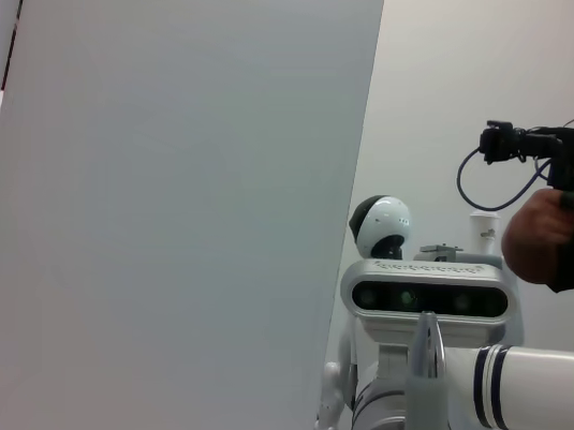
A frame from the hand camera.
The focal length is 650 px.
- distant one of pixel x=205, y=164, pixel x=559, y=324: Pixel x=559, y=324
- measured depth of pixel x=321, y=54: 718 millimeters
- camera depth of pixel x=177, y=256: 704 millimeters
